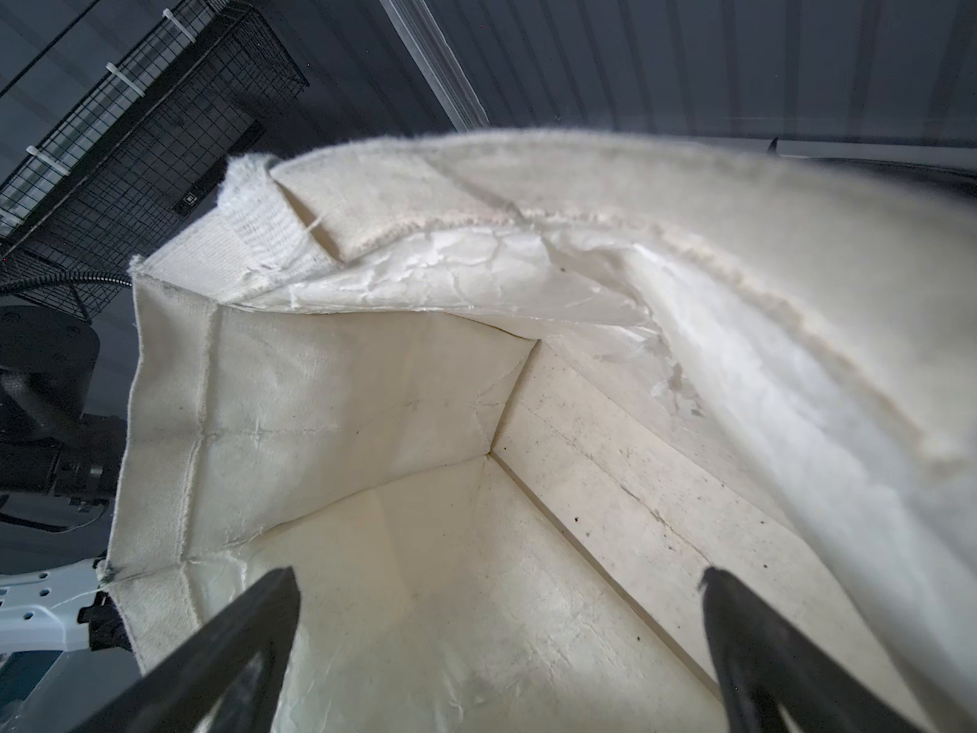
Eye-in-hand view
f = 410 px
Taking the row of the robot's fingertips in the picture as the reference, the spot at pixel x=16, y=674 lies below it.
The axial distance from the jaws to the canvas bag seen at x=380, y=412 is 17 centimeters.
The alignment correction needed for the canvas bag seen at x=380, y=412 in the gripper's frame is 9 centimeters left and 7 centimeters down.
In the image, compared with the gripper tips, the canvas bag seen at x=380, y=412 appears higher.
